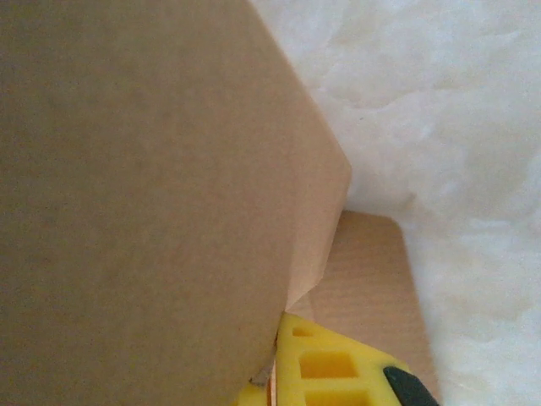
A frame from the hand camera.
**Question:** Camera-wise, the surface at <330, 33> or the surface at <259, 252>, which is closer?
**Answer:** The surface at <259, 252>.

**Question:** In this image, is the surface at <354, 142> over 30 cm away from the camera? Return a boolean.
**Answer:** False

**Question:** From the camera, how far is the surface at <521, 18>, in centimeters? Roughly is fine.
**Answer:** About 13 cm.

**Question:** Please tell me whether the surface at <537, 124> or the surface at <267, 212> is farther from the camera.
**Answer:** The surface at <537, 124>.

**Question:** Along the viewing direction, how far away is the surface at <338, 96>, in centimeters? Roughly is fine.
**Answer:** About 16 cm.

**Question:** The surface at <521, 18> to the surface at <537, 124>, how far, in centimeters? Roughly is fine.
**Answer:** About 4 cm.

